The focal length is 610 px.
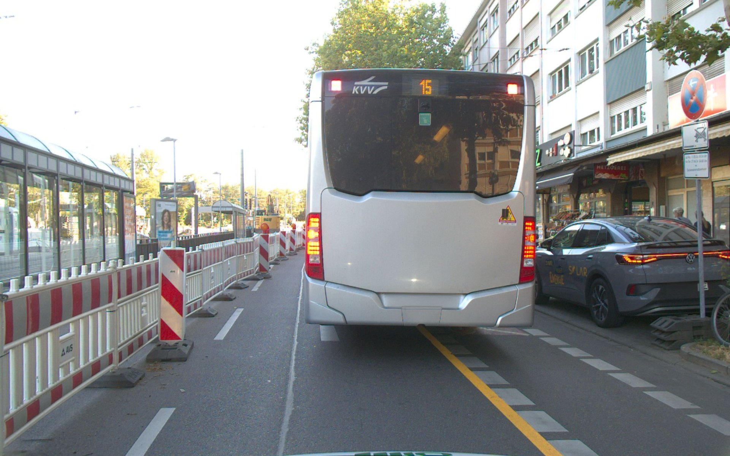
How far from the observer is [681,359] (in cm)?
712

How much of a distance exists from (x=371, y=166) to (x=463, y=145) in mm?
999

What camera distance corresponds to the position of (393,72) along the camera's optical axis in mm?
6586

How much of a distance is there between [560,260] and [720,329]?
11.3 feet

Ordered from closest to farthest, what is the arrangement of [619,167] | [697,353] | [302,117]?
1. [697,353]
2. [619,167]
3. [302,117]

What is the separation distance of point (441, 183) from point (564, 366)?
243cm

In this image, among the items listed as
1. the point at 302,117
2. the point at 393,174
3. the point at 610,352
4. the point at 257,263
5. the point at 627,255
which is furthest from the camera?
the point at 302,117

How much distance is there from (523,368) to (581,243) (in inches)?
167

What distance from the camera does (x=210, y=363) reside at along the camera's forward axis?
677 centimetres

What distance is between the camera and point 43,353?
14.0 feet

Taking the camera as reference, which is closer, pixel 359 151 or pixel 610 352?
pixel 359 151

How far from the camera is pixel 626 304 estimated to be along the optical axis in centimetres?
873

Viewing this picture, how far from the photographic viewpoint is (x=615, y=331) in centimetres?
894

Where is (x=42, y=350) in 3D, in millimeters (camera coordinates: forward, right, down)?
(4265, -2281, 838)

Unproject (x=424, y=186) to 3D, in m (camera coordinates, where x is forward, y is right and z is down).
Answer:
(6.46, 0.56, -0.39)

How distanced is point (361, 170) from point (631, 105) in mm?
17914

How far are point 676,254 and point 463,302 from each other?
3.85 m

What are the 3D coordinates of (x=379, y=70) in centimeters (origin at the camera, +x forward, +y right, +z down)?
(657, 9, -157)

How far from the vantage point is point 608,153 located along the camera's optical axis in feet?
61.4

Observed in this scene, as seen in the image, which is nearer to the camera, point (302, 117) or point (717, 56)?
point (717, 56)

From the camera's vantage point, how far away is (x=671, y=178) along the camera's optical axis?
19.5m

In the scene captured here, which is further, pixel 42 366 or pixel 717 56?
pixel 717 56

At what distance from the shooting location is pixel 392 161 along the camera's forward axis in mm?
6487
